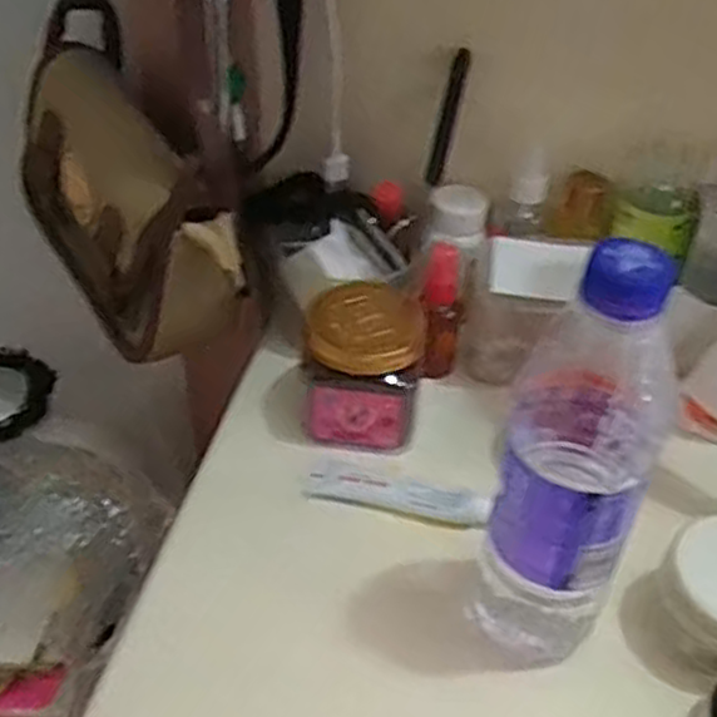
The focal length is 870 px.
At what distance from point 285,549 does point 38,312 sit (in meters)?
0.916

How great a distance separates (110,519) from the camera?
26.08 inches

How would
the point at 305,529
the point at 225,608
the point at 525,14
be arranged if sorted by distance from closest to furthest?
the point at 225,608, the point at 305,529, the point at 525,14

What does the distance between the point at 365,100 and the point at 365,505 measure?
0.246 meters

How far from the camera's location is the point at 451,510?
49.3 cm

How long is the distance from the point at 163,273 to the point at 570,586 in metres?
0.293

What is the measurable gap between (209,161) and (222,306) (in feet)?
0.335

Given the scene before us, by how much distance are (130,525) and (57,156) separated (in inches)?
11.41

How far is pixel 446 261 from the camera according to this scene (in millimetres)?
538

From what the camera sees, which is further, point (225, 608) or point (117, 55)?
point (117, 55)

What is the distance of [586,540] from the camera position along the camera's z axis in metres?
0.364

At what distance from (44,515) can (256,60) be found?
0.366m

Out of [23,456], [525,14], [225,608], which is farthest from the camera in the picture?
[23,456]

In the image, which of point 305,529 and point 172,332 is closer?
point 305,529

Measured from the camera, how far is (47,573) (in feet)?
2.150

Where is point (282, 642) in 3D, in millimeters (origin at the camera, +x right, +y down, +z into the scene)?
(-39, 147, 446)

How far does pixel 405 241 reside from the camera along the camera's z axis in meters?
0.594

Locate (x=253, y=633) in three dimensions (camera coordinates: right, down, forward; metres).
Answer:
(-0.054, 0.141, 0.444)

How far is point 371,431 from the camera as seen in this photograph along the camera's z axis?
52.1 cm

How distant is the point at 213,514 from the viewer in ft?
1.600

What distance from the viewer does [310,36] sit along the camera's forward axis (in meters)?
0.506

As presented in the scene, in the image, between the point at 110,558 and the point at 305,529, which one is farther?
the point at 110,558

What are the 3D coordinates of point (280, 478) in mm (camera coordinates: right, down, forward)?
(-47, 72, 517)
